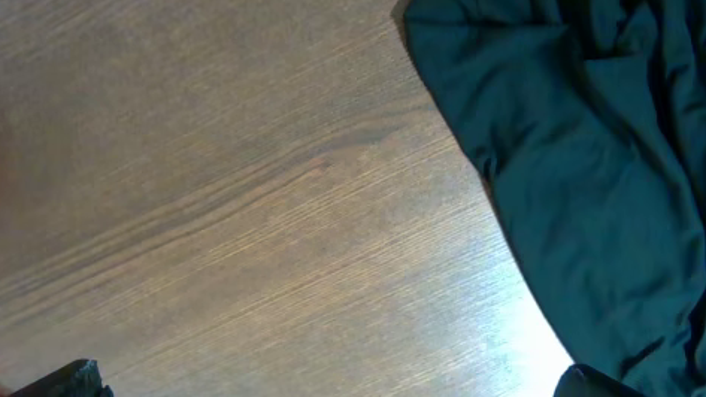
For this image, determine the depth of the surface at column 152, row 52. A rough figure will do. About 35 cm.
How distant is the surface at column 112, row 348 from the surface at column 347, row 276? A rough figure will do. About 19 cm.
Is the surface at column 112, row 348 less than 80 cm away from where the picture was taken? Yes.
